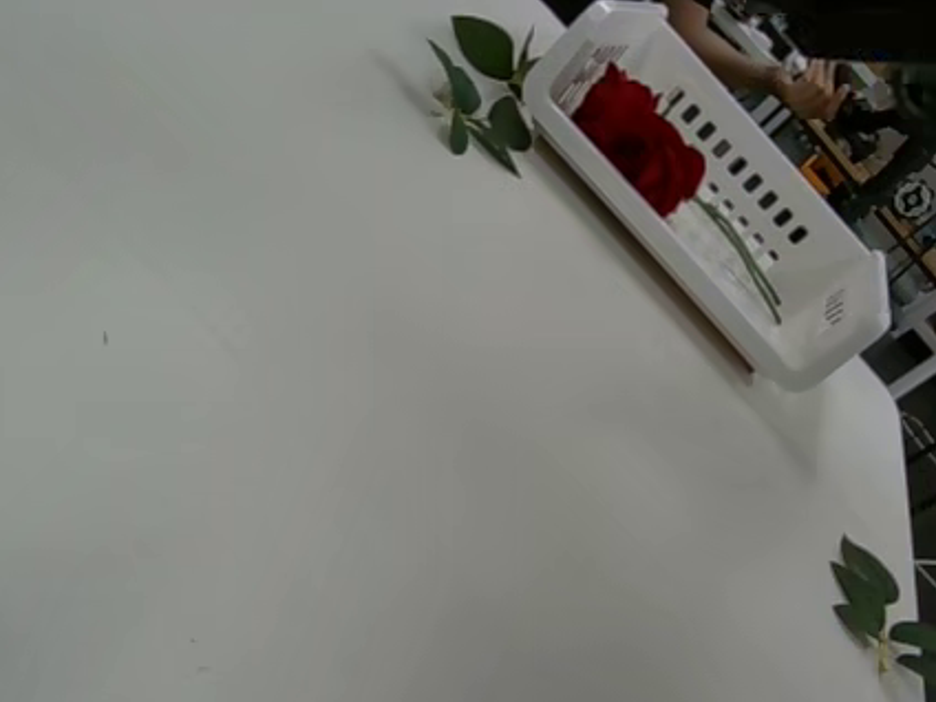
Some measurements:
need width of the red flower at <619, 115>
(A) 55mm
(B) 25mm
A
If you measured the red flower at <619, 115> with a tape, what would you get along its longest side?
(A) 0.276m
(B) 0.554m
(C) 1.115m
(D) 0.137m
D
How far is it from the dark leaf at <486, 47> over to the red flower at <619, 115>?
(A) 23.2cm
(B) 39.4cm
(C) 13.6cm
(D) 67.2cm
C
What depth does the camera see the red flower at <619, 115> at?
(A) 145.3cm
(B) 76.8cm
B
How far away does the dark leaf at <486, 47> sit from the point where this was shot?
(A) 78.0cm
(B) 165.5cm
A
